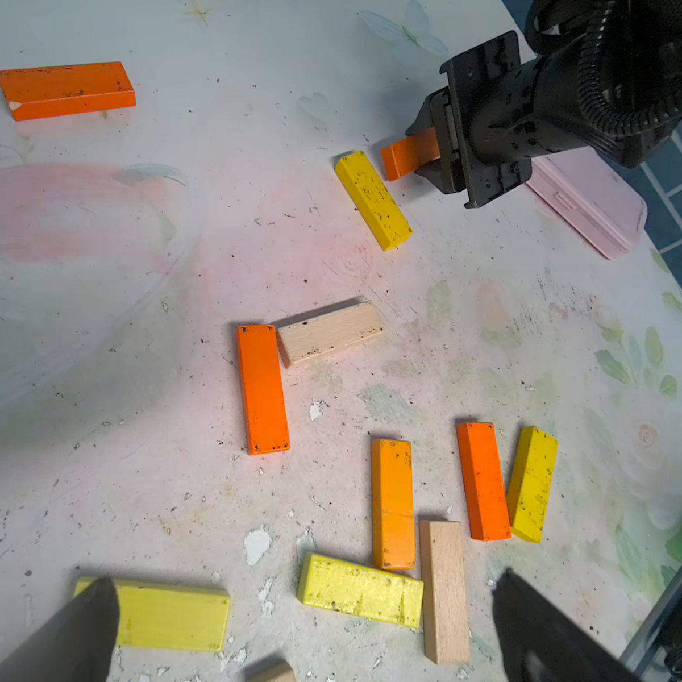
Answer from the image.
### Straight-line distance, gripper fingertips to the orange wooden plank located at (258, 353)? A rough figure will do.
The fingertips are 8 inches from the orange wooden plank located at (258, 353).

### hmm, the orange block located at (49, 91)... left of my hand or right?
Left, I think.

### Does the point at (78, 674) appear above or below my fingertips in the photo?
The point at (78, 674) appears below the fingertips in the photo.

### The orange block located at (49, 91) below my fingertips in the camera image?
No.

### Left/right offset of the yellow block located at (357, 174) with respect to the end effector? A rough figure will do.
Probably 2 inches right.

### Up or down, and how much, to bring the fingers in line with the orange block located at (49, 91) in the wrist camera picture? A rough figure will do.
5 inches up.

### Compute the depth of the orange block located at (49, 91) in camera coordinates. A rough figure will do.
Estimated at 11 inches.

